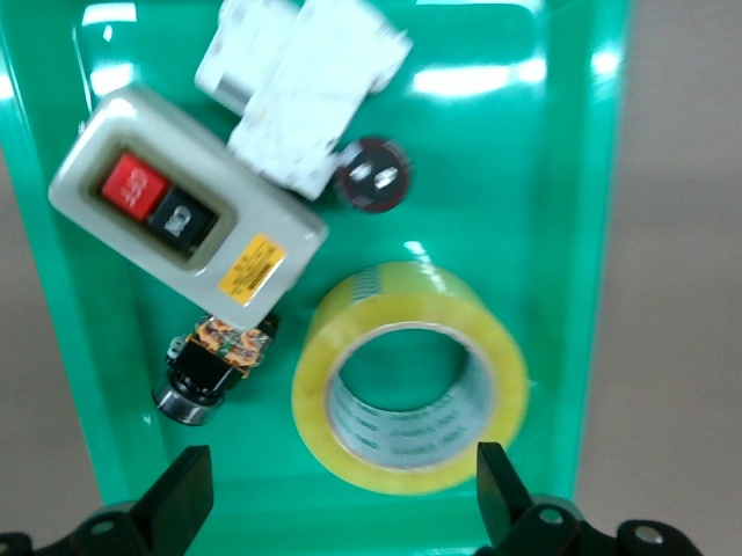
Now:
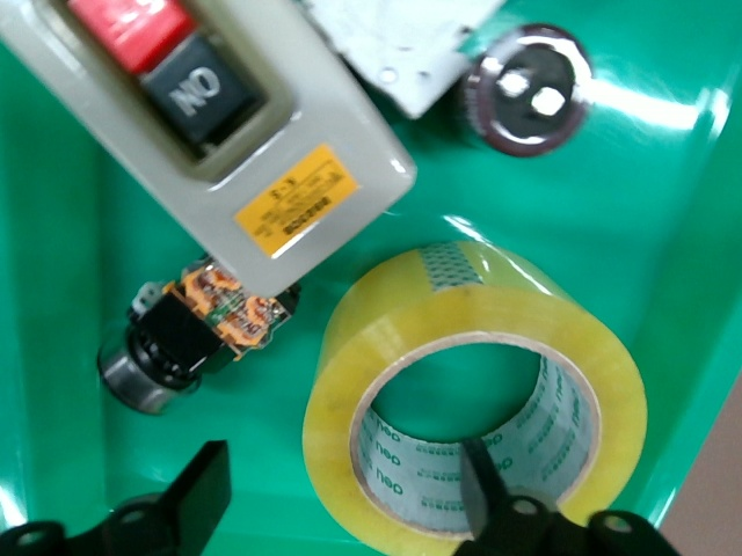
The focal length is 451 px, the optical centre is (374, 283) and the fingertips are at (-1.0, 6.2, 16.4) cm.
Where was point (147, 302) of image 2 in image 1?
[177, 350]
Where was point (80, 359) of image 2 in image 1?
[141, 397]
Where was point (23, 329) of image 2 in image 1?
[102, 384]
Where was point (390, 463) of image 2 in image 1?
[369, 430]
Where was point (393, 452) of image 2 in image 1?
[371, 422]
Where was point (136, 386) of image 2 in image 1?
[181, 407]
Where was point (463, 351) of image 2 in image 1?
[394, 339]
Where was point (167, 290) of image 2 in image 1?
[188, 339]
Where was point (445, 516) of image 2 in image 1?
[411, 457]
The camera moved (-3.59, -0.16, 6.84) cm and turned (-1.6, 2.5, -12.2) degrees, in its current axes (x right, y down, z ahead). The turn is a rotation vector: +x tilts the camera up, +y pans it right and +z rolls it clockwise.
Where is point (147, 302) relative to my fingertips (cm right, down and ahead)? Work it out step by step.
Same point in image 1: (177, 350)
Lens distortion: small
Corrected for the turn = (177, 350) rotated by (1.6, -2.5, 12.2) degrees = (145, 293)
Shift in y = 293 − 302 = -9 px, too small to triangulate
Depth ≈ 14.8 cm
Right of the camera = (x − centre x) × depth / focal length = (147 − 374) × 14.8 / 451 = -7.4 cm
Down from the camera = (y − centre y) × depth / focal length = (302 − 283) × 14.8 / 451 = 0.6 cm
From the fingertips = (right, down, depth) − fingertips = (-7.4, 0.6, 14.8) − (-1.0, 6.2, 16.4) = (-6.4, -5.6, -1.6) cm
Between the fingers? no
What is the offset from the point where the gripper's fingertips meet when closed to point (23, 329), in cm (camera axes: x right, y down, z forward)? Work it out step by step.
Same point in image 1: (102, 384)
Lens distortion: small
Corrected for the turn = (102, 384) rotated by (1.6, -2.5, 12.2) degrees = (61, 310)
Shift in x = 61 − 23 = 38 px
Pixels from centre = 61 − 374 = -313 px
Depth = (focal length × move right − pixels from centre × move ahead) / shift = (451 × (-3.59) − (-313) × 6.84) / 38 = (-1619.09 − (-2140.92)) / 38 = 521.83 / 38 = 13.7 cm
Right of the camera = (x − centre x) × depth / focal length = (23 − 374) × 13.7 / 451 = -10.7 cm
Down from the camera = (y − centre y) × depth / focal length = (329 − 283) × 13.7 / 451 = 1.4 cm
From the fingertips = (right, down, depth) − fingertips = (-10.7, 1.4, 13.7) − (-1.0, 6.2, 16.4) = (-9.7, -4.8, -2.7) cm
Between the fingers? no
